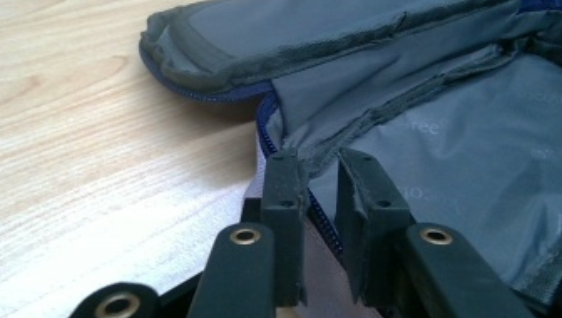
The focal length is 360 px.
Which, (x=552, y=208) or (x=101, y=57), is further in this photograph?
(x=101, y=57)

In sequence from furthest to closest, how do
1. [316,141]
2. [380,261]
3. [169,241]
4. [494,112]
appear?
[494,112]
[316,141]
[169,241]
[380,261]

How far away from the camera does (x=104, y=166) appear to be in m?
0.154

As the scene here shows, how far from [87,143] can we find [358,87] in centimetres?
12.4

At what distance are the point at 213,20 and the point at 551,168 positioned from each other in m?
0.172

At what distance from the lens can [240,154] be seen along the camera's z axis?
165 mm

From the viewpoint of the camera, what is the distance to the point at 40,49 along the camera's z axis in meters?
0.187

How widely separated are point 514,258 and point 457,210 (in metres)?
0.027

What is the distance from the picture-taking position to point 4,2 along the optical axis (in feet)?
0.670

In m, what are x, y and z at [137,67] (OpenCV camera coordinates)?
(-0.074, -0.047, 0.188)

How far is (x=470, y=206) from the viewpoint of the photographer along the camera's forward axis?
0.492 ft

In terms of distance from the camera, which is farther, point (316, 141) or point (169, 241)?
point (316, 141)

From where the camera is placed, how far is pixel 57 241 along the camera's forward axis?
5.28 inches

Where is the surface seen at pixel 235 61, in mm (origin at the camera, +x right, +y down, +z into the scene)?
(-17, -35, 130)

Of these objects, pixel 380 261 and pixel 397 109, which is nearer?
pixel 380 261

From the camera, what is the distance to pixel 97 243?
0.136 meters

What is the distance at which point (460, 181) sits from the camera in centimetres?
16.1

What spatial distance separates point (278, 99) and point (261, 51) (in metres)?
0.020

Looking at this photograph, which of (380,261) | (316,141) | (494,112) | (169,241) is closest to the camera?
(380,261)

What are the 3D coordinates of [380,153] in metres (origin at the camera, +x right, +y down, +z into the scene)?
(0.045, -0.003, 0.166)

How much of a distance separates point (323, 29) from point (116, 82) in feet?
0.344

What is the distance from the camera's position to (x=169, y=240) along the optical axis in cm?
13.9

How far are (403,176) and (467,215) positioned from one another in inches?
1.17
